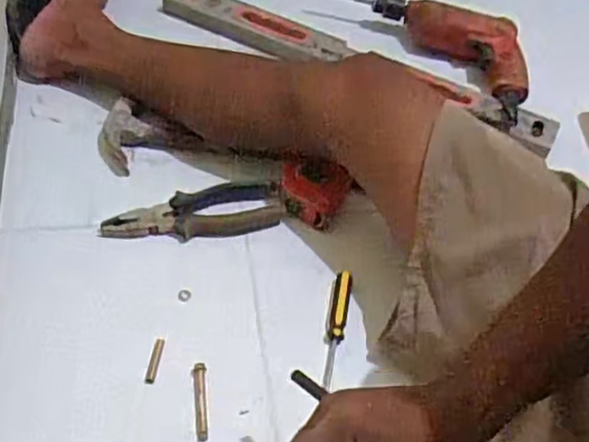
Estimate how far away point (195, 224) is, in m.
0.682
